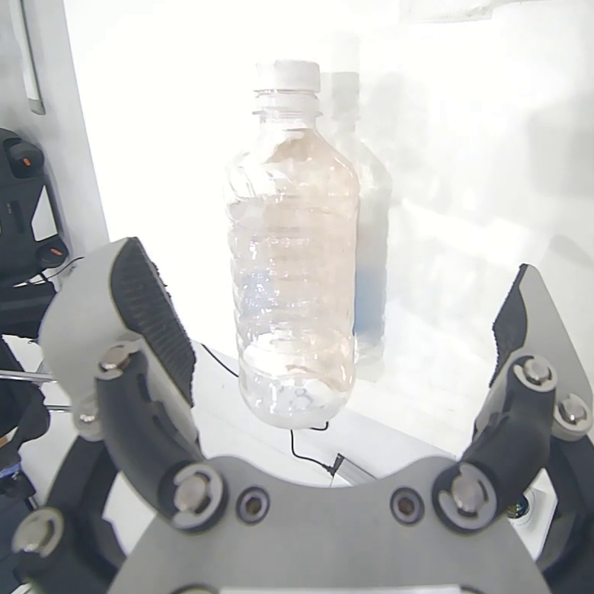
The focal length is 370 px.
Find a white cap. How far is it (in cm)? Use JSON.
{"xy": [285, 74], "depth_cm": 14.6}
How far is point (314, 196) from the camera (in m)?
0.16
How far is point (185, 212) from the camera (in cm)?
26.9
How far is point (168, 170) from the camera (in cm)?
26.3
